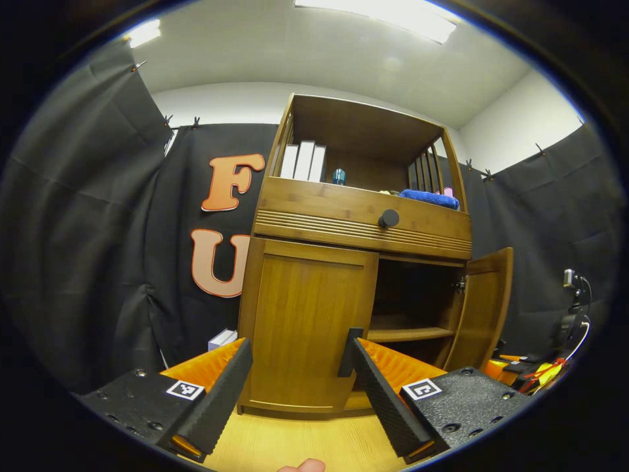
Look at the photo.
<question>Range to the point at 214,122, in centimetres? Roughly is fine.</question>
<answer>92 cm or so.</answer>
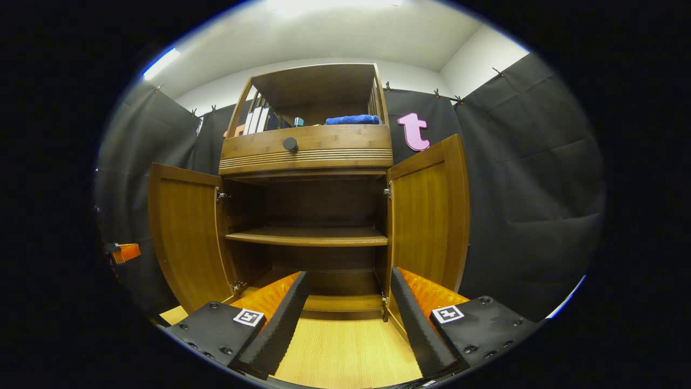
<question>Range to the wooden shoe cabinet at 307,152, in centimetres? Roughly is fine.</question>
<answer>45 cm or so.</answer>
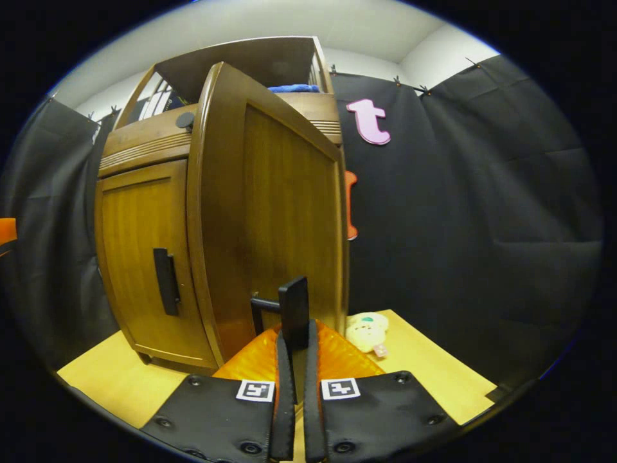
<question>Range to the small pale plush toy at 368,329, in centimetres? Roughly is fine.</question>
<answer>56 cm or so.</answer>
